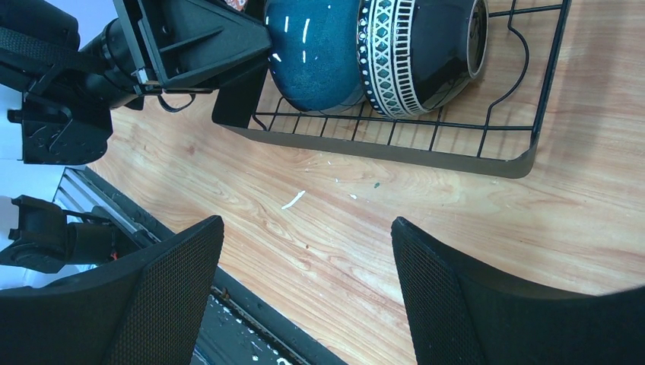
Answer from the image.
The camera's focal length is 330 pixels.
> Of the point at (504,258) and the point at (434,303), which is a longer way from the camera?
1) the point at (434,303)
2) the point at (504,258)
2)
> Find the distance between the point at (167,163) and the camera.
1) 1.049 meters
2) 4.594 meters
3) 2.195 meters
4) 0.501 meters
4)
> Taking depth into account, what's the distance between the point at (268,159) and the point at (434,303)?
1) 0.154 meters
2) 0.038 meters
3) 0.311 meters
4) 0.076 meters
3)
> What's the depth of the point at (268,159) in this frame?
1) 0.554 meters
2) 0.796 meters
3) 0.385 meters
3)
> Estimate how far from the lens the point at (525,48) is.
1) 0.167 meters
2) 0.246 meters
2)
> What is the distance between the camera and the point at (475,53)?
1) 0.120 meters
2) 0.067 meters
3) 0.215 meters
3)
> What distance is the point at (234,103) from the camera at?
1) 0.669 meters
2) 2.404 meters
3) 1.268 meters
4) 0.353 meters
4)
